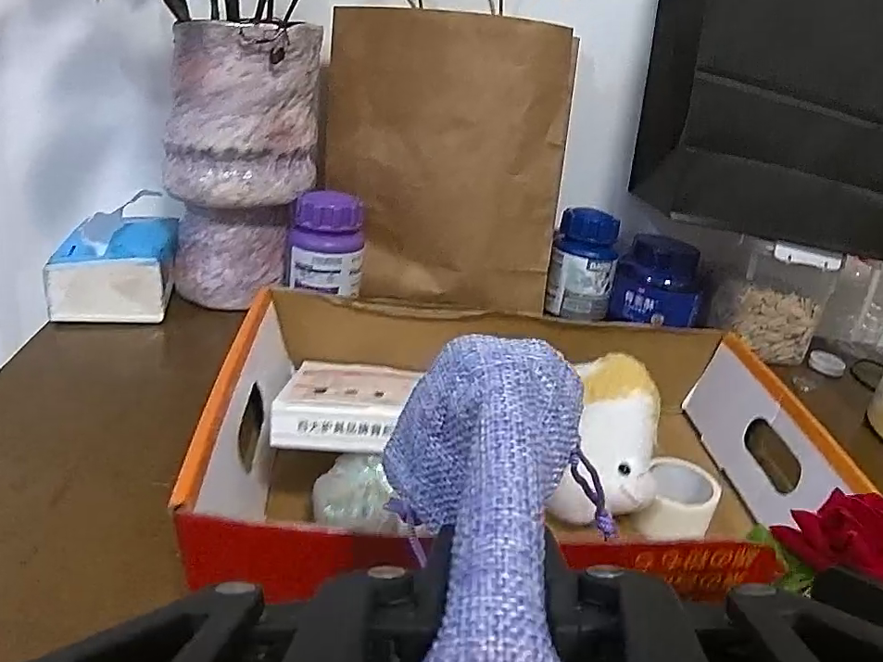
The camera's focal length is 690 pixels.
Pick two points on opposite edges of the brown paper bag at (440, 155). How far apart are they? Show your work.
Actual span: about 20.3 cm
Edge pixels: (326, 145), (561, 167)
Span in pixels = sqrt((561 - 326)^2 + (167 - 145)^2) = 236 px
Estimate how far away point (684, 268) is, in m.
0.63
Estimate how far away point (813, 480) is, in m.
0.36
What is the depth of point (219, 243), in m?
0.53
